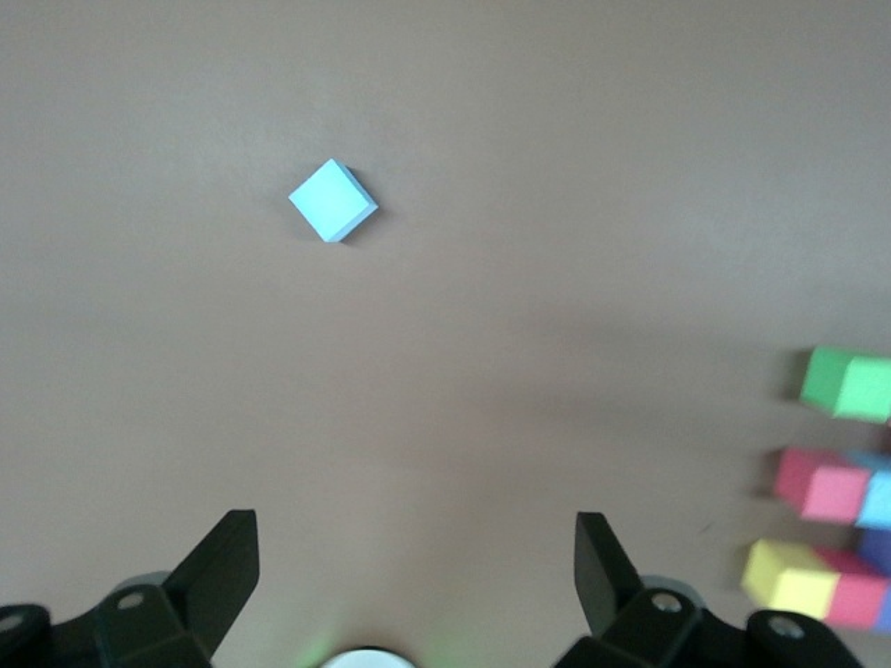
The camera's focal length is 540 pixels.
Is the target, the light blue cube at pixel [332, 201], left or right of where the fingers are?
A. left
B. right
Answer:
A. left
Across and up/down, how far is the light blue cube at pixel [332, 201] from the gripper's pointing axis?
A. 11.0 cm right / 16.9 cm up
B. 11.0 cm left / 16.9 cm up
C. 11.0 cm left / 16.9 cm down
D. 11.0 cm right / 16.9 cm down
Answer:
B. 11.0 cm left / 16.9 cm up
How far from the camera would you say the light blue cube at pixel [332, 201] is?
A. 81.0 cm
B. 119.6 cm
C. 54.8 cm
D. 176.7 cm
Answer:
C. 54.8 cm
